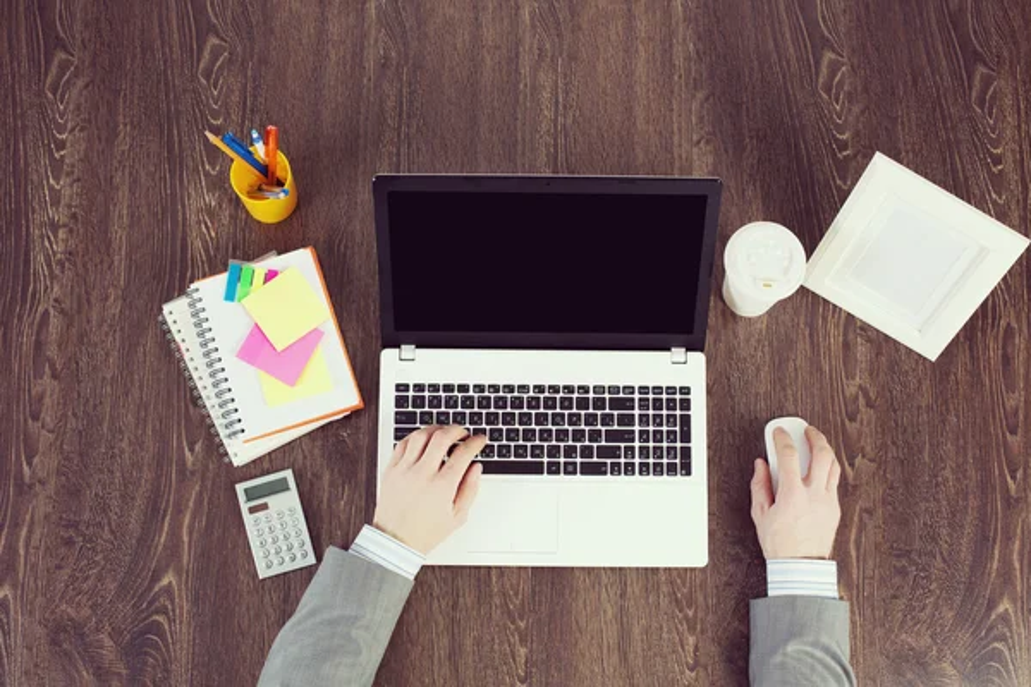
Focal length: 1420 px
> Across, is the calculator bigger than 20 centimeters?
no
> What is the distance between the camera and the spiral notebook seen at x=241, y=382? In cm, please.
165
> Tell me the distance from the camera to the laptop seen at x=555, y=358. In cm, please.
164
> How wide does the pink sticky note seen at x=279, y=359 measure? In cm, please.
6
